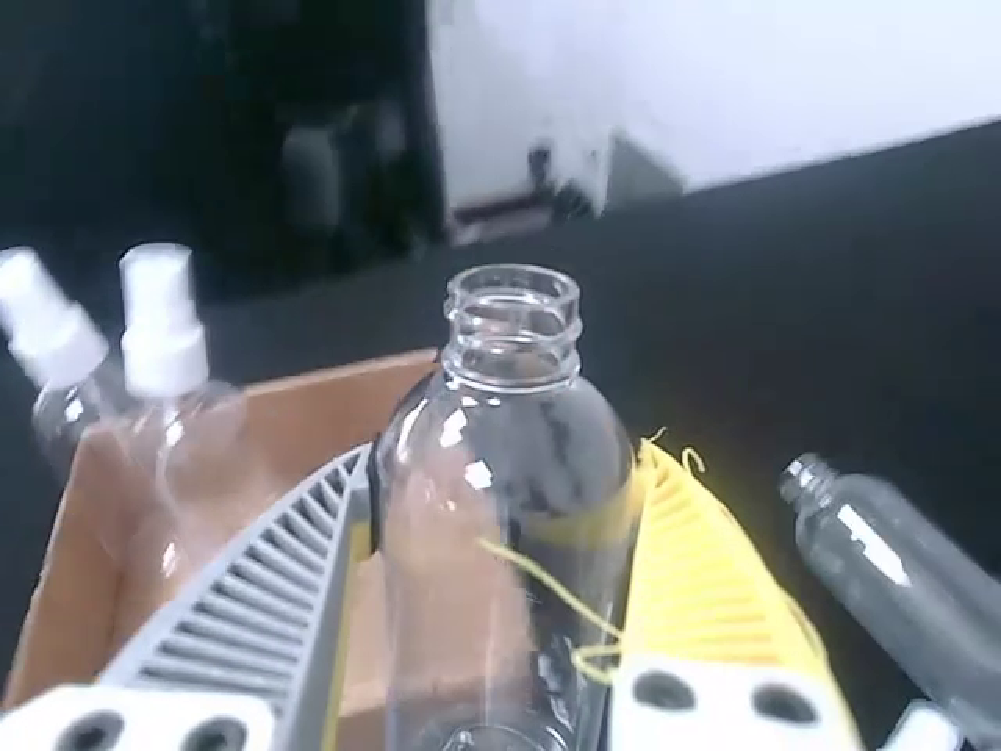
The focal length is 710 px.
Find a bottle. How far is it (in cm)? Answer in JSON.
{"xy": [909, 585], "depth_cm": 24.9}
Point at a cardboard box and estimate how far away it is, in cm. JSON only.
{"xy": [307, 418], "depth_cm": 32.8}
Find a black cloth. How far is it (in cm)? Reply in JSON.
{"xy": [779, 316], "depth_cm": 46.3}
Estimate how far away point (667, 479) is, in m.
0.12
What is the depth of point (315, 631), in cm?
8.7
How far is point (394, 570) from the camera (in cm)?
11.5
